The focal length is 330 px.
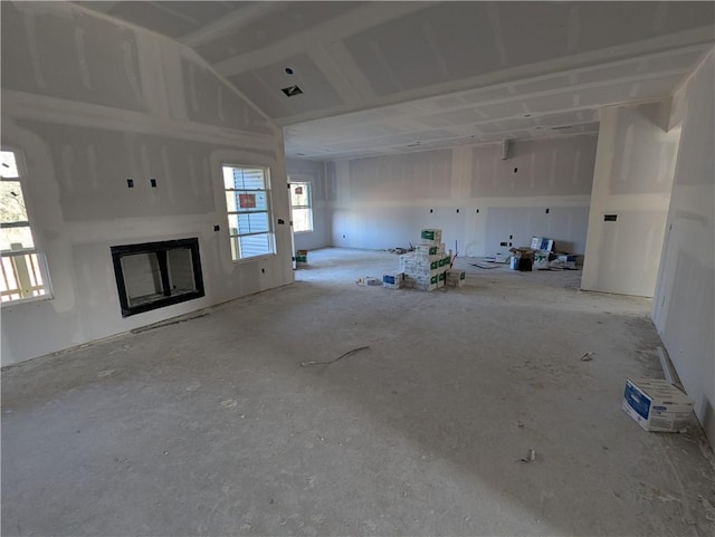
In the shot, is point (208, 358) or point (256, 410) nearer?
point (256, 410)

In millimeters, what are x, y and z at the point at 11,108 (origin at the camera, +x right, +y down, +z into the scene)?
(-3129, -1446, 2980)

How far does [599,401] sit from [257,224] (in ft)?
16.5

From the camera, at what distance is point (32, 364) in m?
3.20

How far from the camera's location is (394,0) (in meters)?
2.94

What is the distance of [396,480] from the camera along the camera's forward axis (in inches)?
70.7

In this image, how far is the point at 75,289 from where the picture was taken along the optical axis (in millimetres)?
3514

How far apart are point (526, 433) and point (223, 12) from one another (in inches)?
179

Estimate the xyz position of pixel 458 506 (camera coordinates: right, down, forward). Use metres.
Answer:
(0.50, 1.18, 1.64)

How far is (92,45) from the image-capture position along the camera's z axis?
340 centimetres

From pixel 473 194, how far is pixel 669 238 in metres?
5.11

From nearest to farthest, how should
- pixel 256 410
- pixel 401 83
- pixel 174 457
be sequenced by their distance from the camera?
pixel 174 457, pixel 256 410, pixel 401 83

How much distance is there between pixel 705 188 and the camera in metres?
2.61

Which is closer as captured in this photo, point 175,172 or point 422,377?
point 422,377

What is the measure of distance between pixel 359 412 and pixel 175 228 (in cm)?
348

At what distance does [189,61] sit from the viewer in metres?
4.18

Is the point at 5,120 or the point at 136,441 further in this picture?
the point at 5,120

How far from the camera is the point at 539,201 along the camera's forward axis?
25.2 ft

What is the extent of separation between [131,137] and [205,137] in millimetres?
931

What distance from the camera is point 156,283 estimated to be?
453 centimetres

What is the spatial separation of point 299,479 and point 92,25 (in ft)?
15.3

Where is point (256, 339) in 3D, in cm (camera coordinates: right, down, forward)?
(-114, 80, 370)

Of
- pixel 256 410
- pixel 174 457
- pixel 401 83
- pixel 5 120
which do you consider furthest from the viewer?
pixel 401 83
